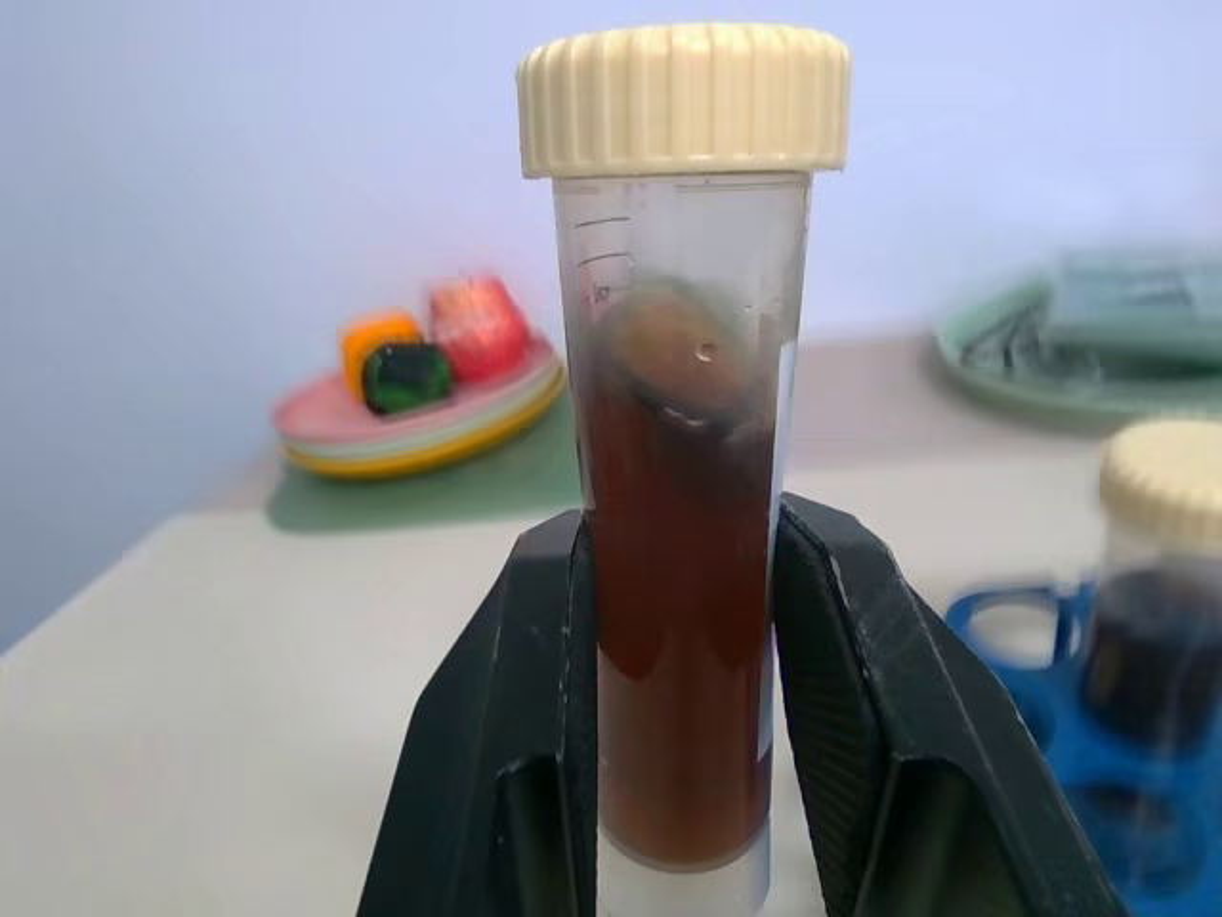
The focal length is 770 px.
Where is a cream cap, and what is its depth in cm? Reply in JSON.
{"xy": [682, 96], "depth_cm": 6.6}
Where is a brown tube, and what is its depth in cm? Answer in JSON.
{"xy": [678, 514], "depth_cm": 8.1}
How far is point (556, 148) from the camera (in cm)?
7.3
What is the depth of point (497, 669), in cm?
6.6
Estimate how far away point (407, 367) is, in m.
0.505
